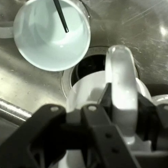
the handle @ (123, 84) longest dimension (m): 0.059
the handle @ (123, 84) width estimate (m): 0.017
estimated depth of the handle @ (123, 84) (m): 0.146
